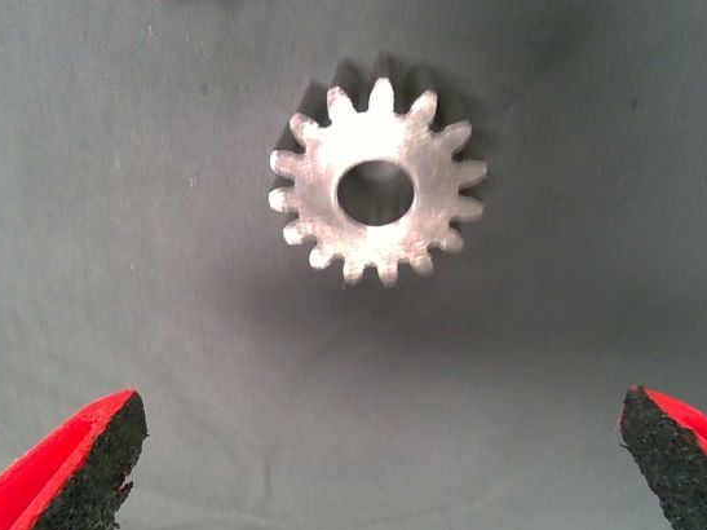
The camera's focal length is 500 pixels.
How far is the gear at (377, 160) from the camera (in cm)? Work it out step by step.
True span ≈ 3.7 cm
Edges: (374, 265), (381, 77)
Span in pixels = √((381 - 374)² + (265 - 77)²) = 188 px
Distance = focal length · true span / span in pixels = 500 · 3.7 / 188 = 9.8 cm
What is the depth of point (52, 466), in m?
0.07
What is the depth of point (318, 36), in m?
0.10
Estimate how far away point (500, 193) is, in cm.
12.1
